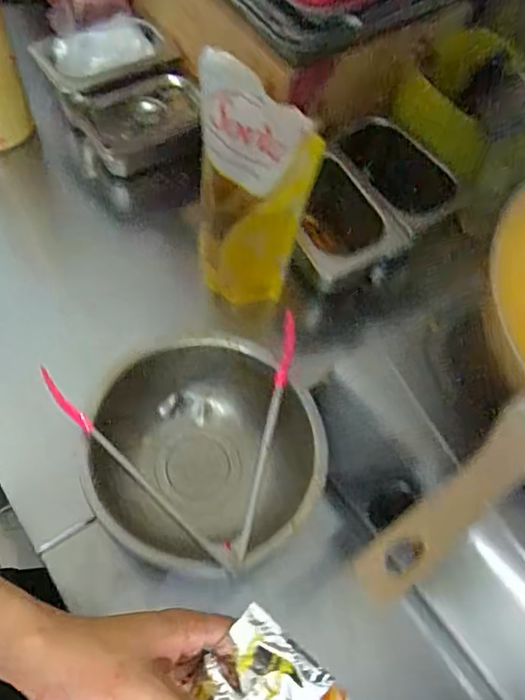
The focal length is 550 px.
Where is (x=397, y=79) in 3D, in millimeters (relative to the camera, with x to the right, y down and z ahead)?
(148, -303, 686)

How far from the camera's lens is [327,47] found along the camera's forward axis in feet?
2.012

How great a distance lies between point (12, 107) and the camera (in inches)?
28.65

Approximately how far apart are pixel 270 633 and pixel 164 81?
697mm

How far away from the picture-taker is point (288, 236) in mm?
579

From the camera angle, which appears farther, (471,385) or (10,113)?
(10,113)

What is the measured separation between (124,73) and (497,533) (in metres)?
0.696

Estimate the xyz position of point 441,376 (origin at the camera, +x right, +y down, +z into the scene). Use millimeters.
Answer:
(165, 28, 542)

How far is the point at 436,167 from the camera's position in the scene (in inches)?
27.38

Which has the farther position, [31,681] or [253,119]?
[253,119]

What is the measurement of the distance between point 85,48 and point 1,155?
18.3 cm

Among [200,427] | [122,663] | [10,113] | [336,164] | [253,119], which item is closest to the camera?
[122,663]

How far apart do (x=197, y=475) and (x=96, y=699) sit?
0.984 feet

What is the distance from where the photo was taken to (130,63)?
29.39 inches

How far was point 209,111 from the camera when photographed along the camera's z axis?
523mm

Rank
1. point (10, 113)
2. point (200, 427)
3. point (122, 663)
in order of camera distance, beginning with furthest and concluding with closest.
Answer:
point (10, 113), point (200, 427), point (122, 663)

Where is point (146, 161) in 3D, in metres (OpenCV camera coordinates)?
(-0.158, -0.247, 0.752)

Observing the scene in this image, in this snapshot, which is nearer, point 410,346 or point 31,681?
point 31,681

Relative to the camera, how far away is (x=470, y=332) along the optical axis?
54.2 centimetres

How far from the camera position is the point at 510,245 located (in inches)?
20.41

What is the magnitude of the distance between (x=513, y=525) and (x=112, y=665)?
370mm

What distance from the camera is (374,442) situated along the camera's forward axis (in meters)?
0.545

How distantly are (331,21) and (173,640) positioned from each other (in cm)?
57.0
